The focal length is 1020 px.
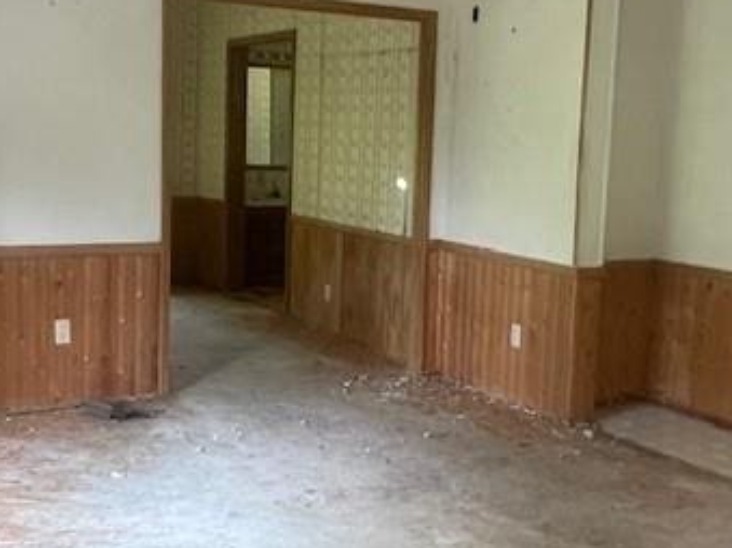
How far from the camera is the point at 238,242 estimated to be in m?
8.33

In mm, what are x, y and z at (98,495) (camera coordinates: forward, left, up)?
(3915, 1013, -838)

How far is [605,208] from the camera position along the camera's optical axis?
504cm

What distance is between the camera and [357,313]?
6620mm

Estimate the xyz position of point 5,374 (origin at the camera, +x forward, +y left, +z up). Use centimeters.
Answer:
(491, 171, -48)

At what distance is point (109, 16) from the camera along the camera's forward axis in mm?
4913

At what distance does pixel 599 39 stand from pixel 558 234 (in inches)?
37.4

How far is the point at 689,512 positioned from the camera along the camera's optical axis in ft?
12.7

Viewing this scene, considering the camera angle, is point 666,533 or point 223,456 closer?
point 666,533

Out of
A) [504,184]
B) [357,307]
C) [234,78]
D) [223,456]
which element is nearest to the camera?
[223,456]

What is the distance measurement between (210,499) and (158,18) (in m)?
2.43

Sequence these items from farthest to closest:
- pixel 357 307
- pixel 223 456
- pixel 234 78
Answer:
pixel 234 78
pixel 357 307
pixel 223 456

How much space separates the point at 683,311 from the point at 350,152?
2.44 m

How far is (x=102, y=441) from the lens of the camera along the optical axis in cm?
455

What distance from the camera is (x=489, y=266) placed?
5.48m

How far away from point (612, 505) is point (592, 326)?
123cm

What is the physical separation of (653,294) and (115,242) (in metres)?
2.82

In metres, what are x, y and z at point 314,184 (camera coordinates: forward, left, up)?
(7.15, 0.36, 0.63)

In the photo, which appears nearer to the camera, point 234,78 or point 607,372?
point 607,372

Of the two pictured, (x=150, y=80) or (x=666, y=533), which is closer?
(x=666, y=533)

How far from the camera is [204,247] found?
863cm

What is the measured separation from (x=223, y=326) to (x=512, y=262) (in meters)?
2.50

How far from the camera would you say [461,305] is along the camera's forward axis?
5.73 meters
